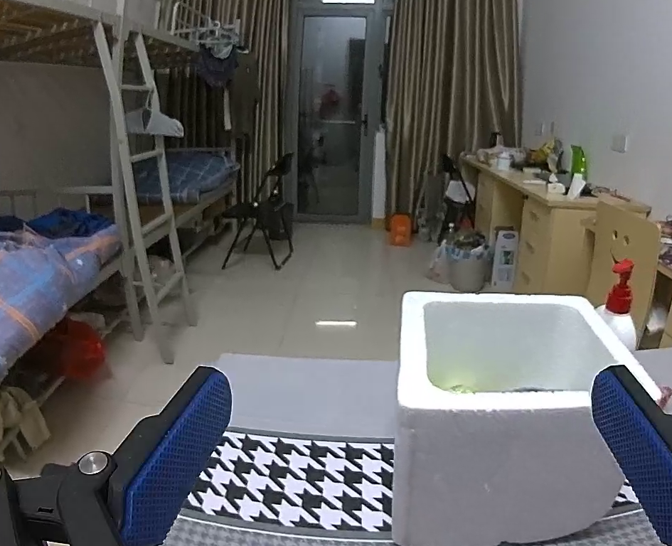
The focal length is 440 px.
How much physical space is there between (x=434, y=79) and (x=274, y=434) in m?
3.579

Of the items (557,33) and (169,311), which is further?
(557,33)

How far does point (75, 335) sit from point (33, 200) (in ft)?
3.106

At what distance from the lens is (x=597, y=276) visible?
4.163 ft

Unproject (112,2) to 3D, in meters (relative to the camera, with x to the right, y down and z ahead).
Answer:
(-1.875, -2.030, 2.639)

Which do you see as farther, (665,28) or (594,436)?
(665,28)

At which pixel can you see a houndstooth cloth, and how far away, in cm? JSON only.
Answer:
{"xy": [308, 472], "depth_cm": 39.2}

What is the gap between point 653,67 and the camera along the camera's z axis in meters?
1.524

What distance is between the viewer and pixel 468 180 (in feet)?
10.654

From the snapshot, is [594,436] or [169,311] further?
[169,311]

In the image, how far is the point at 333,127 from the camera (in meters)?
3.793

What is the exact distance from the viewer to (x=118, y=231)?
1746mm

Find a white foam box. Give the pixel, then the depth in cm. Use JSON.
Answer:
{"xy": [498, 428], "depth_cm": 23.9}

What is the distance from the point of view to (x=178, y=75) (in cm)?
350.9

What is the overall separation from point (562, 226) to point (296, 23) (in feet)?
9.899

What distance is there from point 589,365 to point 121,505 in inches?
13.71

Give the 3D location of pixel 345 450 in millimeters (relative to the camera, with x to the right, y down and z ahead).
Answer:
(5, 180, 420)

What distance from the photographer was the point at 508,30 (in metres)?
3.195

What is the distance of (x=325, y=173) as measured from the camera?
3.943 m
